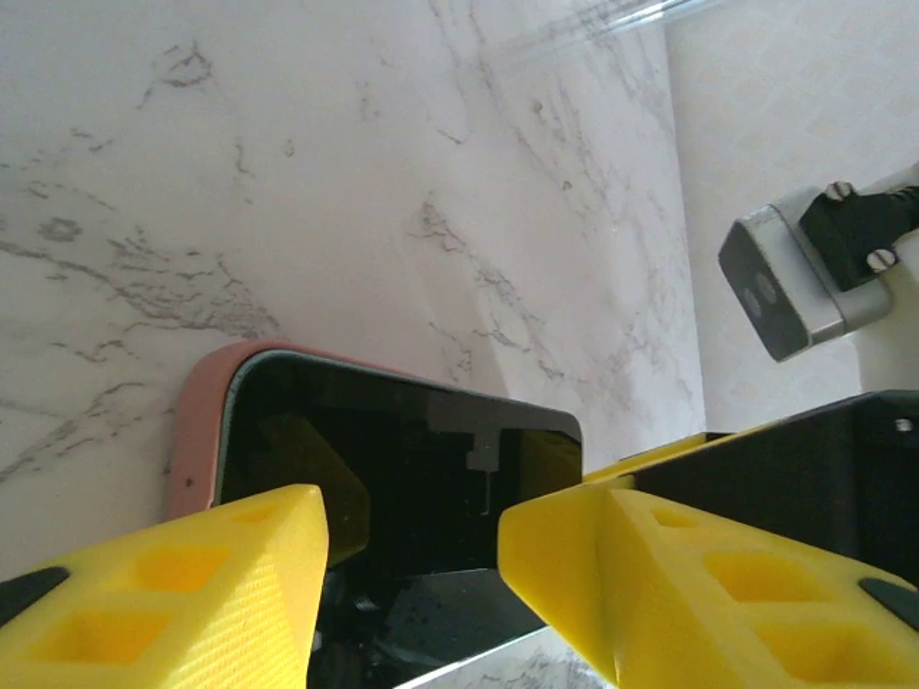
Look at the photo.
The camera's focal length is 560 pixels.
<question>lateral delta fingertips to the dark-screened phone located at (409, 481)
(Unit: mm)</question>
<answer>About 13 millimeters left, I think.</answer>
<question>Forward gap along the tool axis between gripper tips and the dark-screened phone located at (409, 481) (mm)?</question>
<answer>That'd be 30 millimeters.</answer>
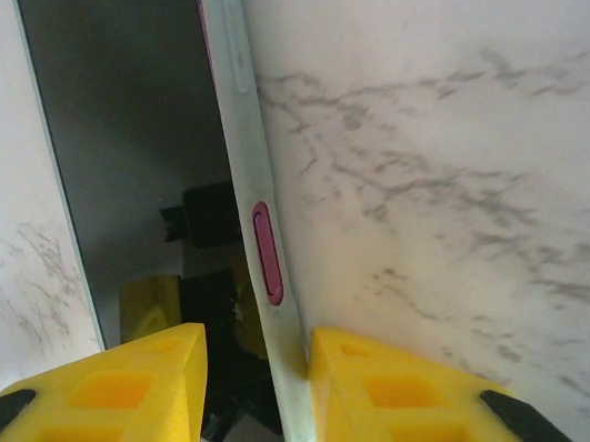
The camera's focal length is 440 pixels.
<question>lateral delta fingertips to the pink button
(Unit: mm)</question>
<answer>About 2 millimeters right, I think.</answer>
